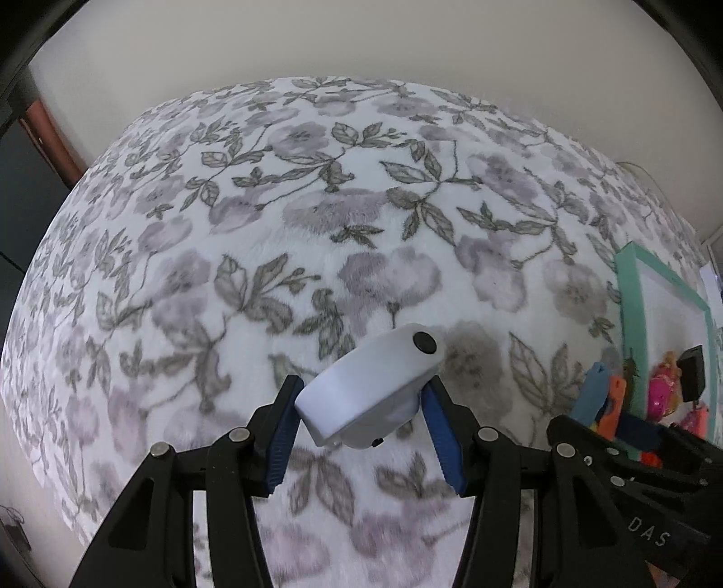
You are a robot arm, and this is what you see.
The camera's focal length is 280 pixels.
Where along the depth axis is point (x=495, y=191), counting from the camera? Roughly 21.3 centimeters
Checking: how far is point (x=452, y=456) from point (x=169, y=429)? Roughly 17.7 centimeters
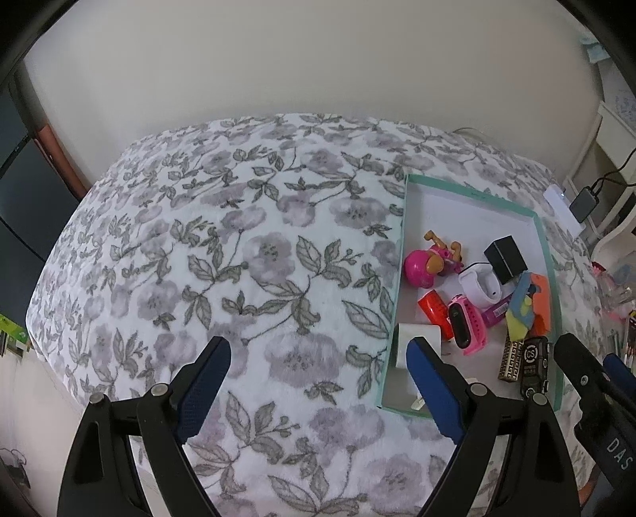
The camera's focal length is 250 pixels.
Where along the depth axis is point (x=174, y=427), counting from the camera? Roughly 5.6 centimeters
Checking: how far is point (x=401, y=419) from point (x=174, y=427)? Roughly 20.7 centimeters
